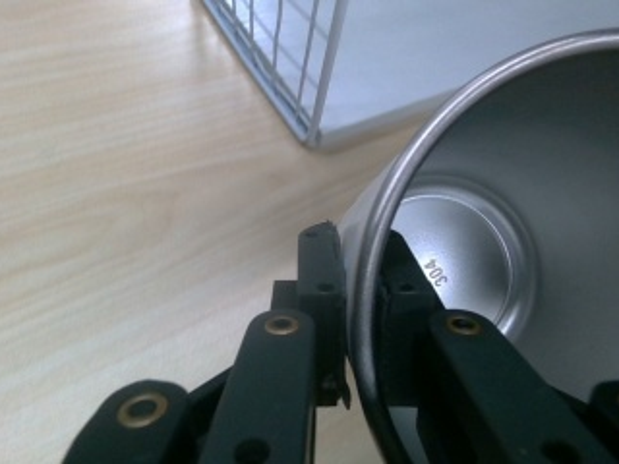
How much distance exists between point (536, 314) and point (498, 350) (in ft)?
0.38

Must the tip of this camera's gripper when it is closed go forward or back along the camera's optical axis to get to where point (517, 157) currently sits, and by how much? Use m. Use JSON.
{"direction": "forward", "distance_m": 0.033}

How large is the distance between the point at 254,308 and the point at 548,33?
11.30 inches

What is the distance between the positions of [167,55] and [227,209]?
11.2cm

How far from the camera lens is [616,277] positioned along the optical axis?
13.9 cm

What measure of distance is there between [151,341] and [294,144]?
0.398 ft

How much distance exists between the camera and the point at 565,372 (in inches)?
5.70

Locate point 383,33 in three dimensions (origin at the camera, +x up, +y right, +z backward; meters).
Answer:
(0.126, 0.047, -0.266)

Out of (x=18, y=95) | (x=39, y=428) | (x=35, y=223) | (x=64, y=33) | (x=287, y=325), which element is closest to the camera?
(x=287, y=325)

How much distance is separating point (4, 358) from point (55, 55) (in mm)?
167

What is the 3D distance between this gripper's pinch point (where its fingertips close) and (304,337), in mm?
46

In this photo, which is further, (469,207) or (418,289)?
(469,207)

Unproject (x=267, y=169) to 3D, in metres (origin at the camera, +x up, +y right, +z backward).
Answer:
(0.032, -0.021, -0.212)

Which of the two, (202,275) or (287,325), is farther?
(202,275)

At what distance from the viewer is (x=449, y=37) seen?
27.5cm

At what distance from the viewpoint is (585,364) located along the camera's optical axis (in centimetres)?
14.0

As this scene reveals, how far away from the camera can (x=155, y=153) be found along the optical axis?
20.6cm

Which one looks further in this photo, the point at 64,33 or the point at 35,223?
the point at 64,33

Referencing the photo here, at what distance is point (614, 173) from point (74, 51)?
26.1 cm

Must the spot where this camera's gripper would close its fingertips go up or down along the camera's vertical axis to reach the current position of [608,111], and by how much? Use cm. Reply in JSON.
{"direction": "up", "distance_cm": 3.7}

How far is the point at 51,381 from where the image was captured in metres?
0.15

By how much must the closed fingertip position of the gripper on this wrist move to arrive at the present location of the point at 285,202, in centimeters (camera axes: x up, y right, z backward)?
(2.1, -2.1, -9.2)

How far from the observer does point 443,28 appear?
28.1 centimetres

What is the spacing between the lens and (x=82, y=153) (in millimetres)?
199

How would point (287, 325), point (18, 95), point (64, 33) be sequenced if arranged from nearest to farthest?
point (287, 325)
point (18, 95)
point (64, 33)

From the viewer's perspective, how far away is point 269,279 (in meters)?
0.18

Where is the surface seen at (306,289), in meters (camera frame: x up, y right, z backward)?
(-0.011, -0.001, -0.080)
